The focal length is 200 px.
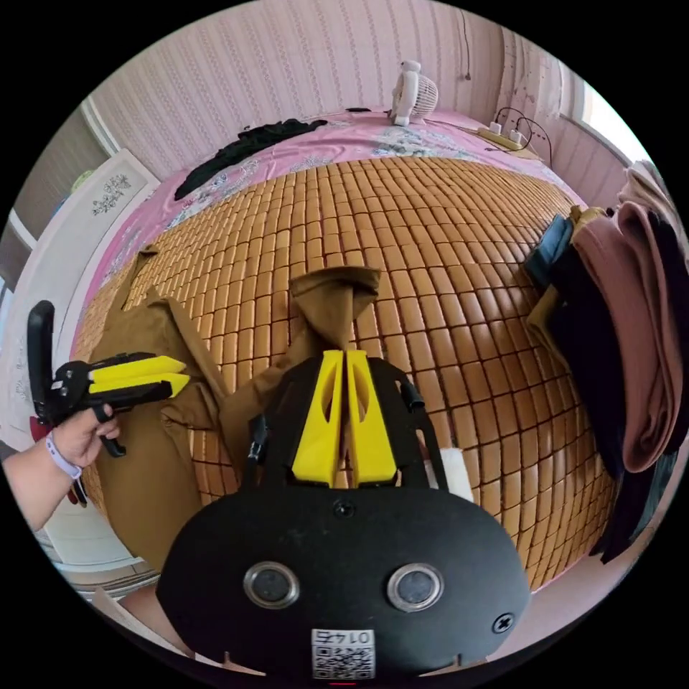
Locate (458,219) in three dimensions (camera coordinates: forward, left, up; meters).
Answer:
(0.213, -0.152, 0.181)

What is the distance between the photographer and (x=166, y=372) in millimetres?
180

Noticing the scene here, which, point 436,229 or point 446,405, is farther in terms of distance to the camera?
point 436,229

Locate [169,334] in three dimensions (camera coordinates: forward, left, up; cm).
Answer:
(21.7, 24.7, 2.6)

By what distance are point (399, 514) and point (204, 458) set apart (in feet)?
0.719

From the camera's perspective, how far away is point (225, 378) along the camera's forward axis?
0.190m

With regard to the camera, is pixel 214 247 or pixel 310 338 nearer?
pixel 310 338

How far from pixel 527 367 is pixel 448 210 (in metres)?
0.227

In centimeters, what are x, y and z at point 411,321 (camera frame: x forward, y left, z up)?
(17.9, -6.0, 2.9)

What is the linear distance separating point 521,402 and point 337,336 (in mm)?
183

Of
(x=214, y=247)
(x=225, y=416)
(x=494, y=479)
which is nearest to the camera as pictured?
(x=494, y=479)

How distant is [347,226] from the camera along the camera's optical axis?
0.746 ft

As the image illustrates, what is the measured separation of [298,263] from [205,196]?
483mm

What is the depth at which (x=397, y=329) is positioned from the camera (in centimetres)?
17.8

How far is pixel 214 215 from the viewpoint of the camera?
0.305m

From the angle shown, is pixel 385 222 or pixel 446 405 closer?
pixel 446 405

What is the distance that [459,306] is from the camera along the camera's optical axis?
6.94 inches

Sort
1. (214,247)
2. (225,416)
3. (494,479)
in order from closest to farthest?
(494,479)
(225,416)
(214,247)

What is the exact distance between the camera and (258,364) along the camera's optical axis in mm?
189

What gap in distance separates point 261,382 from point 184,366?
11.8 cm

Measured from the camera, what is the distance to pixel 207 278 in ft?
0.793

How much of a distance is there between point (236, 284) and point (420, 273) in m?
0.219

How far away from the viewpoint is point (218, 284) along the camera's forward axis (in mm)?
232
